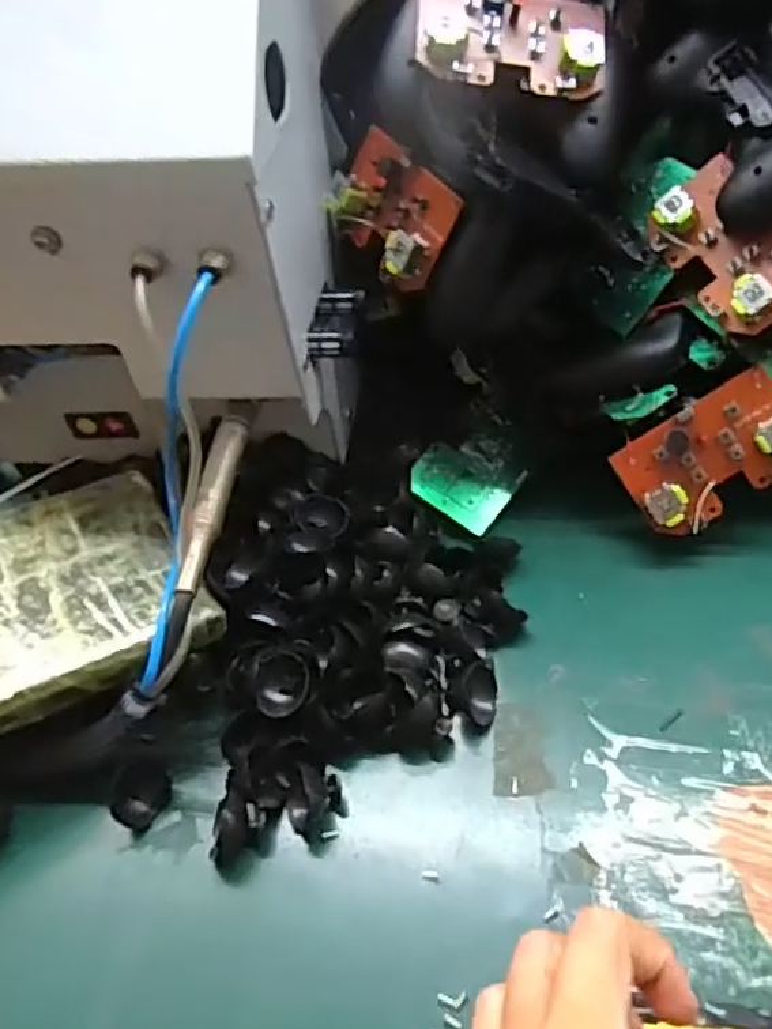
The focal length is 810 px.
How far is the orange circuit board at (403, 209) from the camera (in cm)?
41.4
